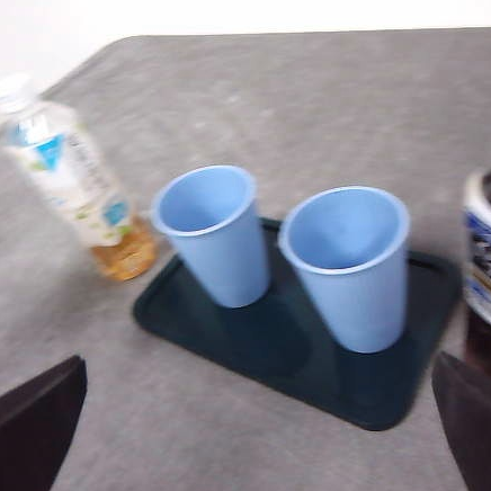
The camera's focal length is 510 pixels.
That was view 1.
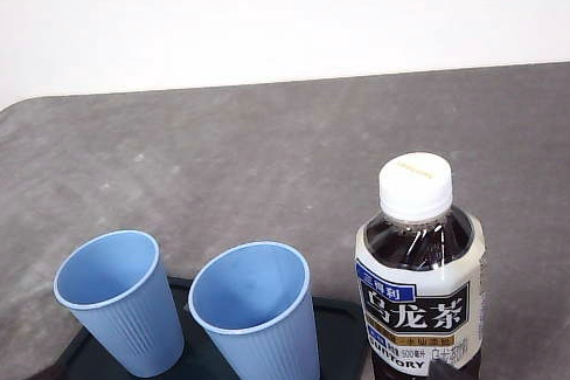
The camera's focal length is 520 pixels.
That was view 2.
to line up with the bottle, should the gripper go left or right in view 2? right
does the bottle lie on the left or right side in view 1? left
